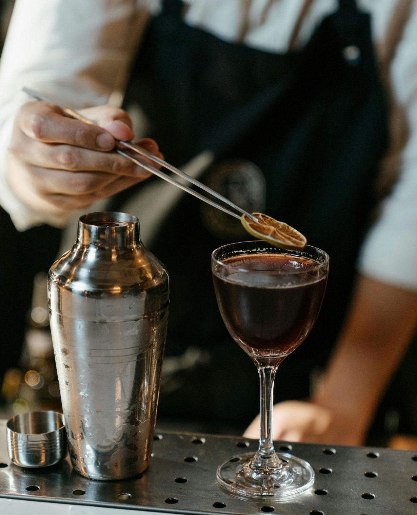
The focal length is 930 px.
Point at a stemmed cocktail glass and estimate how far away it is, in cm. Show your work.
Position in the image: (267, 335)
Edges: (267, 496), (269, 245)
Size in pixels = √((269 - 267)² + (496 - 245)²) = 251 px
Physical size ≈ 16.4 cm
Depth = focal length · physical size / size in pixels = 930 · 16.4 / 251 = 60.8 cm
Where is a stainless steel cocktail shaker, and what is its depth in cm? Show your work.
Position in the image: (110, 344)
Edges: (107, 212), (110, 478)
Size in pixels = √((110 - 107)² + (478 - 212)²) = 266 px
Physical size ≈ 17.1 cm
Depth = focal length · physical size / size in pixels = 930 · 17.1 / 266 = 59.8 cm
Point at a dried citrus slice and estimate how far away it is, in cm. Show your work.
Position in the image: (274, 231)
Edges: (240, 218), (305, 244)
Size in pixels = √((305 - 240)² + (244 - 218)²) = 70 px
Physical size ≈ 4.6 cm
Depth = focal length · physical size / size in pixels = 930 · 4.6 / 70 = 61.1 cm
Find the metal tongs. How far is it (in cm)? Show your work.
Position in the image: (153, 158)
Edges: (21, 88), (256, 220)
Size in pixels = √((256 - 21)² + (220 - 88)²) = 270 px
Physical size ≈ 19.0 cm
Depth = focal length · physical size / size in pixels = 930 · 19.0 / 270 = 65.4 cm
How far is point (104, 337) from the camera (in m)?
0.587
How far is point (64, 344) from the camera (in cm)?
60.1
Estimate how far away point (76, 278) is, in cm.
58.3
